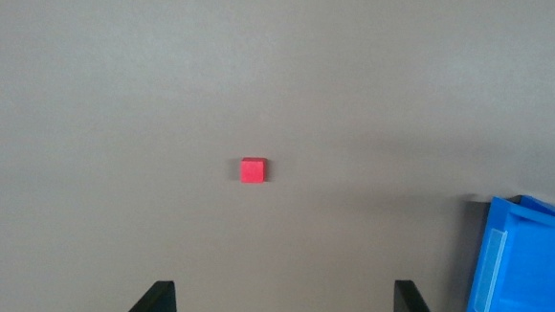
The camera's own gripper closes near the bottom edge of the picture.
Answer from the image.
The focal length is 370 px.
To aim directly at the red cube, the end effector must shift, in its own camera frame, up.
